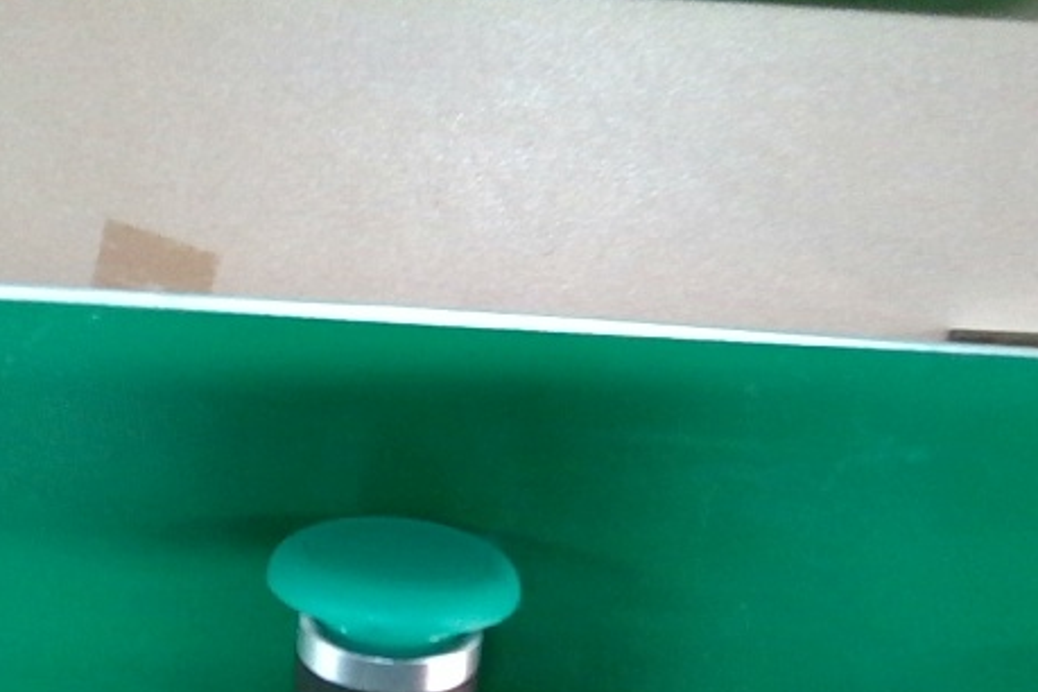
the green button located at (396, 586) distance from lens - 131 millimetres.
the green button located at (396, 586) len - 38 millimetres.
